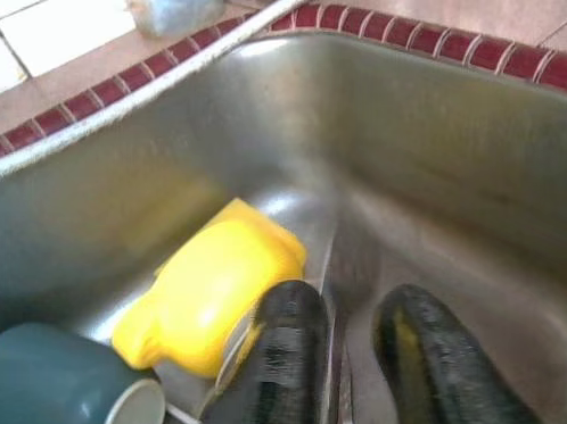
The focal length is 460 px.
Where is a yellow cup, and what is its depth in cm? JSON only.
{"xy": [206, 290], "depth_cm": 25.5}
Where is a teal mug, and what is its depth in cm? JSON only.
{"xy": [47, 402], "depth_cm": 25.4}
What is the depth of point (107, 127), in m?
0.279
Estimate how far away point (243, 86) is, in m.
0.323
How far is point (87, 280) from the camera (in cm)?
32.0
